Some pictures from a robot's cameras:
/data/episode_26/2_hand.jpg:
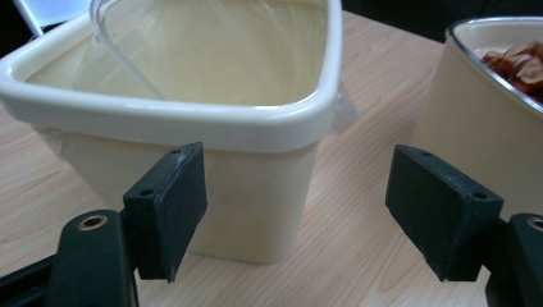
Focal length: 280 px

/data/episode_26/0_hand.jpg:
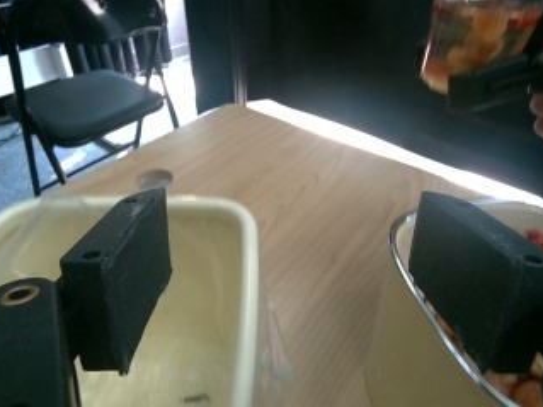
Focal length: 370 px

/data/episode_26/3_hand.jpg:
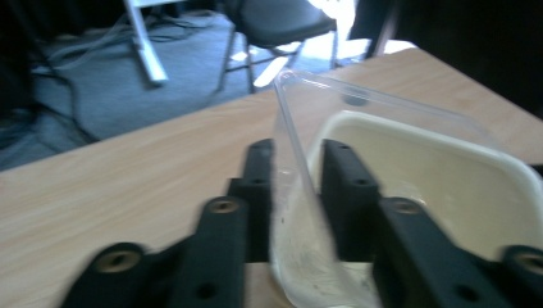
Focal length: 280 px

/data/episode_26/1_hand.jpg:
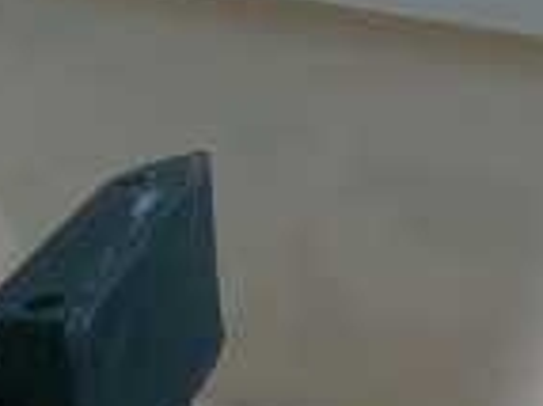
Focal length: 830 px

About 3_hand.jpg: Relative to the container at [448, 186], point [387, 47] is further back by 128.2cm.
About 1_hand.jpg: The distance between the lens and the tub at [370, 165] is 13.6cm.
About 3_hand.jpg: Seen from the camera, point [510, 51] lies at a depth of 113.5cm.
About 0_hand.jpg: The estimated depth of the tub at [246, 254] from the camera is 18.8cm.
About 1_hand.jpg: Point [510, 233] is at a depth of 13.7cm.
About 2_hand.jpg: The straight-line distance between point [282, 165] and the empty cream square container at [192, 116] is 4.6cm.
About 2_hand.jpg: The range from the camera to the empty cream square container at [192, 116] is 10.6cm.
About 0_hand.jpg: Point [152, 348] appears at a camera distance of 29.5cm.
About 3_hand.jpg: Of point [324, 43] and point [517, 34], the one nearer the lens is point [517, 34].
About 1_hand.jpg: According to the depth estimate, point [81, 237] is 8.3cm from the camera.
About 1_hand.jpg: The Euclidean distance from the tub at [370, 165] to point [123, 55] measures 4.3cm.
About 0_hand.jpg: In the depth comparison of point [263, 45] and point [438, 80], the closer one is point [438, 80].
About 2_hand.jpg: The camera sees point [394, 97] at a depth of 36.3cm.
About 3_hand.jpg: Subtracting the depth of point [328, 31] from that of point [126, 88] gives 34.4cm.
